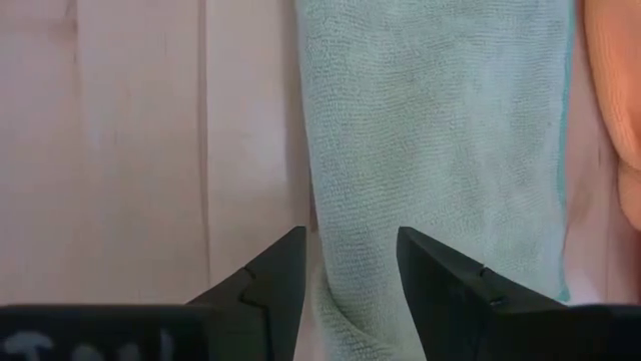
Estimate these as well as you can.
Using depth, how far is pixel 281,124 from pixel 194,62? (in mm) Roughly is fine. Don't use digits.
Forty-three millimetres

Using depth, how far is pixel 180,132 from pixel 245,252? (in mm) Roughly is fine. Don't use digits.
Fifty-five millimetres

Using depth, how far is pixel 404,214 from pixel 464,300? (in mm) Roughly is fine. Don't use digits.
Eighty-nine millimetres

